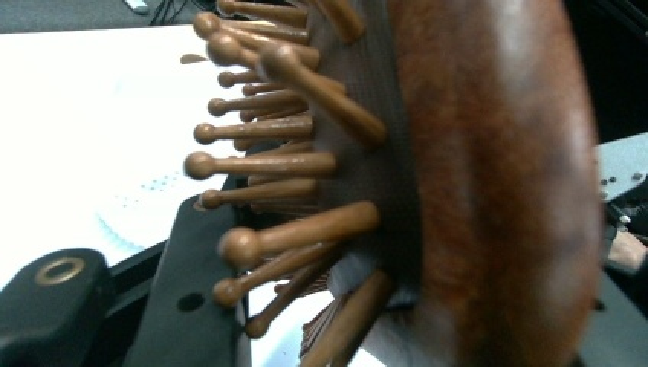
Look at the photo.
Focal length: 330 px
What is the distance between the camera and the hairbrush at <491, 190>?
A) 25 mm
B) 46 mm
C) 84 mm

B)

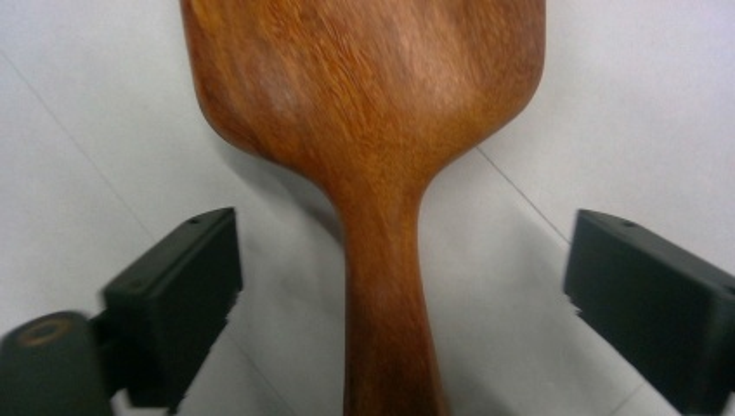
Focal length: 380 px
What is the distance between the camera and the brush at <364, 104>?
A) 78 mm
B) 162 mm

A)

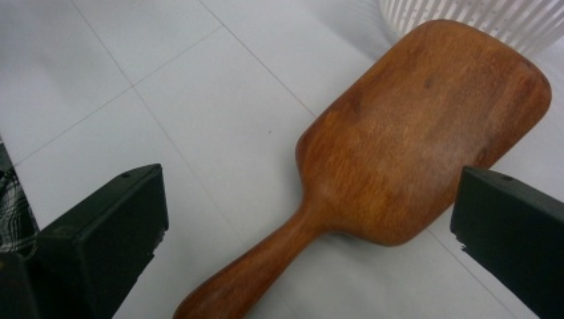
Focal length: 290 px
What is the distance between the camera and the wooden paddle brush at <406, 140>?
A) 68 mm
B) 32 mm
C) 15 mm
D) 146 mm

D)

